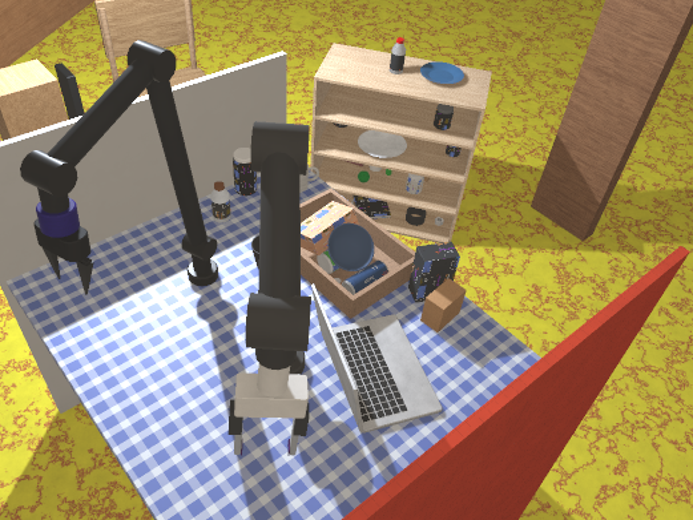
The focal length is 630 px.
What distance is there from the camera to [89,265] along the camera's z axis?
47.72 inches

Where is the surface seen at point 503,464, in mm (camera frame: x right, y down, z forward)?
(308, 402, 1246)

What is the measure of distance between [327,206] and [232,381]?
1.931ft

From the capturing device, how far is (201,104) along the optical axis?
1867 millimetres

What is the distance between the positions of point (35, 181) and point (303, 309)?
1.837 ft

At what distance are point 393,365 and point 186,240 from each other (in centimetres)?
62.2

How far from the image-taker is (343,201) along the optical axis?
1914mm

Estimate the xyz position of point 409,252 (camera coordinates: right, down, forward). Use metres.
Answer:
(0.175, -0.022, 1.780)

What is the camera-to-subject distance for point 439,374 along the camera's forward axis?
158.4 cm

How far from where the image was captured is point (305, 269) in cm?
175.6

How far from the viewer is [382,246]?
1.87 metres

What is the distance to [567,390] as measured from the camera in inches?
48.15

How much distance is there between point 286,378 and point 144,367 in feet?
2.22

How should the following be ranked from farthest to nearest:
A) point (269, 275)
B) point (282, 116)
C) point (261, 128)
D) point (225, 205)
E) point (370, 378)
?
1. point (282, 116)
2. point (225, 205)
3. point (370, 378)
4. point (261, 128)
5. point (269, 275)

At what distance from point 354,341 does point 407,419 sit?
252 mm

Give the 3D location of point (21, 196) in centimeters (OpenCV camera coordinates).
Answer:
(-85.1, -16.7, 165.6)

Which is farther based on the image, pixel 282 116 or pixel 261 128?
pixel 282 116

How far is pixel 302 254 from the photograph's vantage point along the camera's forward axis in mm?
1741

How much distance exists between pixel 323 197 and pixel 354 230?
8.29 inches

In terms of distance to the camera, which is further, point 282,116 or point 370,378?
point 282,116

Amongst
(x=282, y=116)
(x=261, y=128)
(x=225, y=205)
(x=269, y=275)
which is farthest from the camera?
(x=282, y=116)

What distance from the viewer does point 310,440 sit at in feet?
4.69
